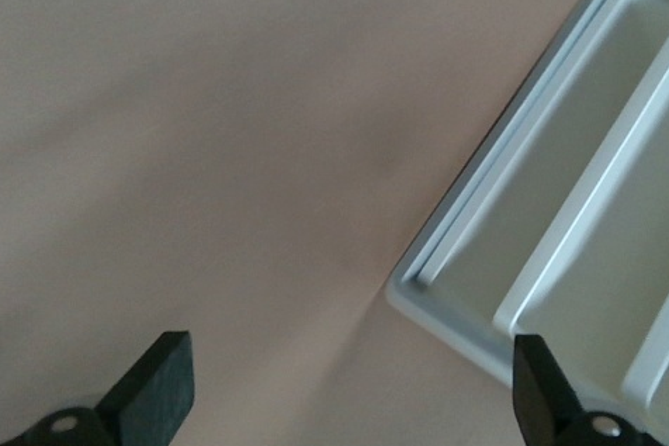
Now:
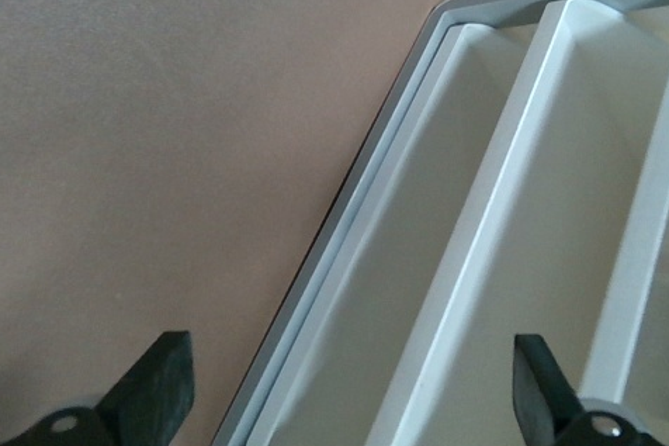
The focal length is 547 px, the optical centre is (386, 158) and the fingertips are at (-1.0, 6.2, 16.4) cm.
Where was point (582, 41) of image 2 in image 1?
out of view
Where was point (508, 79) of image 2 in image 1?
[660, 37]
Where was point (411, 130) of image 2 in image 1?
[568, 71]
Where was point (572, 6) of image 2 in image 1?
out of view
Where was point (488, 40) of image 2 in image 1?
[649, 0]
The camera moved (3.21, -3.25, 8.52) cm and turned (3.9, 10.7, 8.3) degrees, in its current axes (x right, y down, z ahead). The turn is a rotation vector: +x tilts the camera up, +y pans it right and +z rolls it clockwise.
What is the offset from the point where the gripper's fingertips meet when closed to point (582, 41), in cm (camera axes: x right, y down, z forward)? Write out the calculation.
Same point in image 1: out of view, so can't triangulate
Estimated depth ~ 26.7 cm
Right of the camera = (x - centre x) * depth / focal length = (582 - 386) * 26.7 / 547 = 9.6 cm
Down from the camera = (y - centre y) * depth / focal length = (41 - 158) * 26.7 / 547 = -5.7 cm
Offset = (right, down, depth) - fingertips = (9.6, -5.7, 26.7) - (-1.0, 6.2, 16.4) = (10.6, -11.9, 10.3) cm
If I closed now, would that point be between the fingertips? no
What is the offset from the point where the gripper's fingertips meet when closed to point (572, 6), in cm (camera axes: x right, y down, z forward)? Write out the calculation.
Same point in image 1: out of view, so can't triangulate
Estimated depth ~ 26.0 cm
Right of the camera = (x - centre x) * depth / focal length = (572 - 386) * 26.0 / 547 = 8.8 cm
Down from the camera = (y - centre y) * depth / focal length = (6 - 158) * 26.0 / 547 = -7.2 cm
Offset = (right, down, depth) - fingertips = (8.8, -7.2, 26.0) - (-1.0, 6.2, 16.4) = (9.8, -13.4, 9.6) cm
If I closed now, would that point be between the fingertips? no
